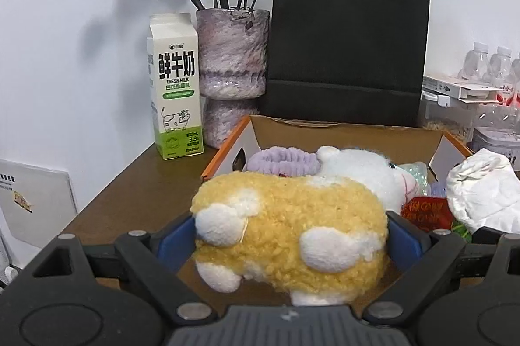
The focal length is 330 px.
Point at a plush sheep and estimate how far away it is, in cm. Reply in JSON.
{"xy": [292, 229], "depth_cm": 12.4}
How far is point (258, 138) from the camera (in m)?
0.529
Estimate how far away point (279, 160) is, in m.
0.417
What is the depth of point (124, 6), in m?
0.594
